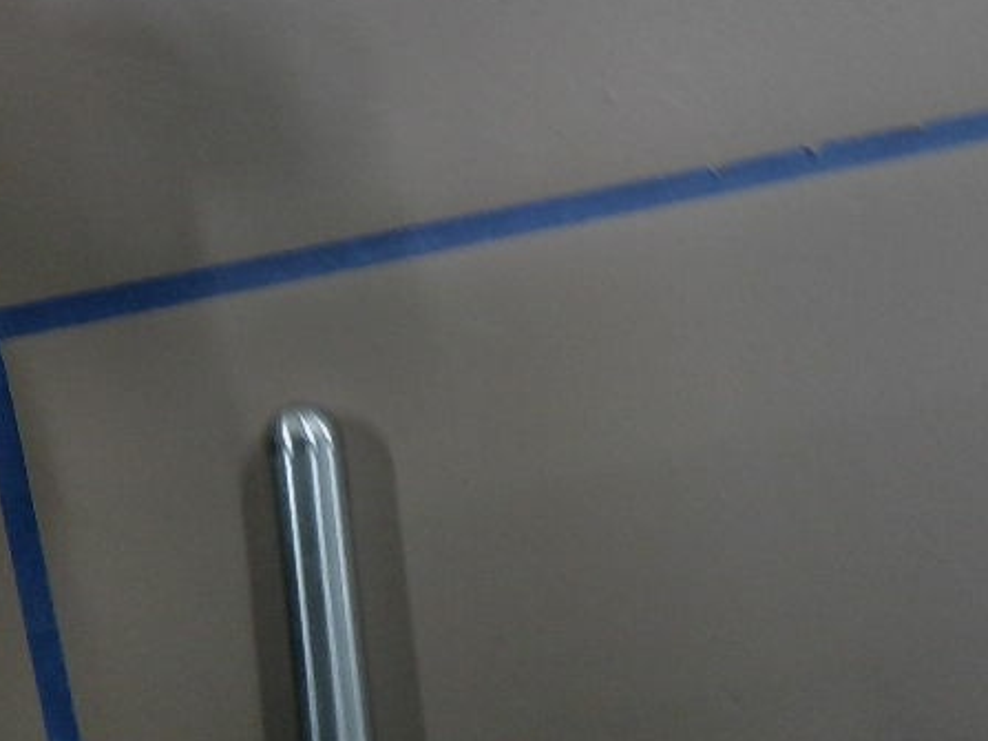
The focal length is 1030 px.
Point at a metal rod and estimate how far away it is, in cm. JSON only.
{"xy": [306, 441], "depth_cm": 30.0}
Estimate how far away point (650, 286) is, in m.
0.323
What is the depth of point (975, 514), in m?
0.327
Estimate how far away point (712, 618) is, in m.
0.323
